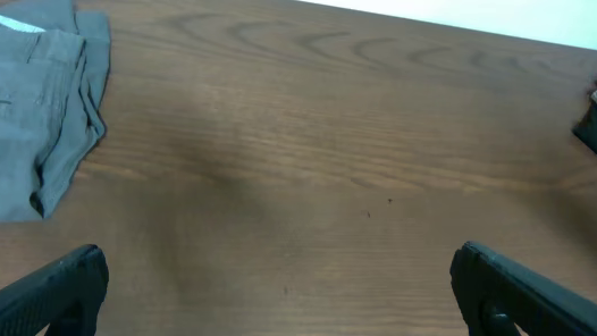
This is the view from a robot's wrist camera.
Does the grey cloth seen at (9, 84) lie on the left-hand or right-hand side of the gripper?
left
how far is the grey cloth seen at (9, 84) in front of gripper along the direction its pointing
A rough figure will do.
0.31 m
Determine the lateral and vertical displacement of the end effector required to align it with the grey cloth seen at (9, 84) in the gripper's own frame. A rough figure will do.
0.29 m to the left; 0.05 m down
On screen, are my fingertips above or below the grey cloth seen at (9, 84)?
below
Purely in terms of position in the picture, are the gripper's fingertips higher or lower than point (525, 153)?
lower
